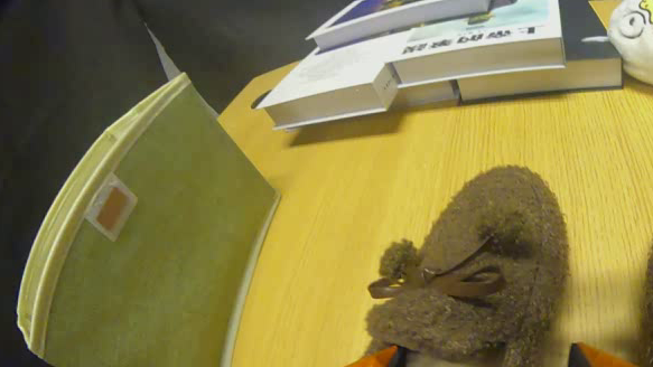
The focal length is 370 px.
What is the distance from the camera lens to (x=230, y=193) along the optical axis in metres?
0.34

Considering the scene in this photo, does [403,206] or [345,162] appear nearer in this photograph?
[403,206]

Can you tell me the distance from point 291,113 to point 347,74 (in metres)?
0.08

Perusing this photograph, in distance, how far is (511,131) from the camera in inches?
10.92

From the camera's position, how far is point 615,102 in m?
0.23

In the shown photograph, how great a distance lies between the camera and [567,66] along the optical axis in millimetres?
256

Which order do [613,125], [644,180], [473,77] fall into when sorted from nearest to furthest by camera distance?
[644,180], [613,125], [473,77]

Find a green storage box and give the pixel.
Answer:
(154, 264)

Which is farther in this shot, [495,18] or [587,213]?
[495,18]

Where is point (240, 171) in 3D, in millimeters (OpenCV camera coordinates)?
(-85, -14, 351)

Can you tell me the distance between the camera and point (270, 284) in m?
0.32

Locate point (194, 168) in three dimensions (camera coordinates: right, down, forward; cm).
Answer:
(-11.7, -1.6, 30.5)

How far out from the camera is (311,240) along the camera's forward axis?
1.068 feet

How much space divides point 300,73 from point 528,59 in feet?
0.90

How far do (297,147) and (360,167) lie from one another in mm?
123

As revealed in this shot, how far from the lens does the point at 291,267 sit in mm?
319

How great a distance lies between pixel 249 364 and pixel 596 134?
360 millimetres

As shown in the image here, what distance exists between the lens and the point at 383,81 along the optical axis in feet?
1.10
